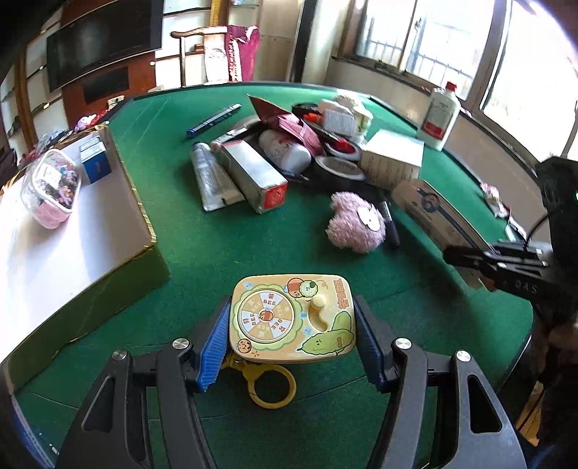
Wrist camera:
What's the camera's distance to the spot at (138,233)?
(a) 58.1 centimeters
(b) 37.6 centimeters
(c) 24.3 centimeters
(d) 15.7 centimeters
(d)
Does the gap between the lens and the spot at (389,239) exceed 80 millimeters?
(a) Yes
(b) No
(a)
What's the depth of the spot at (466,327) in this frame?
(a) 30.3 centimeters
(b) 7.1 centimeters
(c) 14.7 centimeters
(c)
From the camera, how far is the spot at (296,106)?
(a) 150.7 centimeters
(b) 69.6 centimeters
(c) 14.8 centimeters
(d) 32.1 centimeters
(d)
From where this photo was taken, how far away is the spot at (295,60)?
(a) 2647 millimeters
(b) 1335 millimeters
(b)
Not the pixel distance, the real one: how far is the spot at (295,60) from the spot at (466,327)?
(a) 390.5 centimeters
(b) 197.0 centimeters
(b)
